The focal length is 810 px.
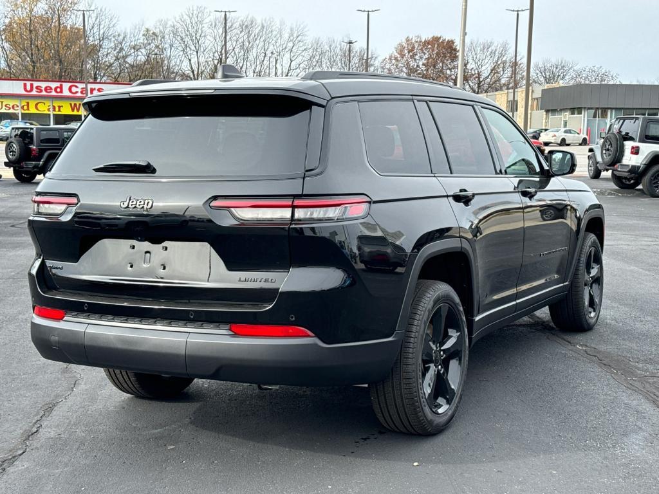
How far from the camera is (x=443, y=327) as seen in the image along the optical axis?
13.8 ft

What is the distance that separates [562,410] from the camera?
4484 mm

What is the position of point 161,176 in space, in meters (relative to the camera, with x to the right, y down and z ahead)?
(-0.75, -0.31, 3.59)

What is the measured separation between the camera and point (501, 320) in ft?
16.5

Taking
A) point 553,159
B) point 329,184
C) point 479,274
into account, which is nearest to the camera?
point 329,184

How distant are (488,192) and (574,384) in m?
1.34

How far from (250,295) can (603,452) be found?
188 centimetres

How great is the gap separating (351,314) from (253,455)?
2.96 feet

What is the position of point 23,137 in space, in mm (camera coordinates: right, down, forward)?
(-9294, -3332, 24625)

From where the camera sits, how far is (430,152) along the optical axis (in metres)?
4.32

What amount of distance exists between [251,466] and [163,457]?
44 cm

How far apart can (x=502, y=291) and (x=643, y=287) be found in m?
4.24

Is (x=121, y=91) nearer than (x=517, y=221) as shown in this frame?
Yes

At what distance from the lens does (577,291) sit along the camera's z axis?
6.14 m

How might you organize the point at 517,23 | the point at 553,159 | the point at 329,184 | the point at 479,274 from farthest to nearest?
the point at 517,23 → the point at 553,159 → the point at 479,274 → the point at 329,184

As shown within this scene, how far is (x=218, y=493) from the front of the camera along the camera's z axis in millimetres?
3404

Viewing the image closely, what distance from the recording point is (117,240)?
3.64 meters

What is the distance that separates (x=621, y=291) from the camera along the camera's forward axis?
27.3ft

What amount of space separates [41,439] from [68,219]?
45.2 inches

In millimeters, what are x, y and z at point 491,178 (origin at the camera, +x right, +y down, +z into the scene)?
(960, -406, 4809)

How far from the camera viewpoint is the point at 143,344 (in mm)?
3508

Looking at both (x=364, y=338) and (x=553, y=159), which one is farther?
(x=553, y=159)
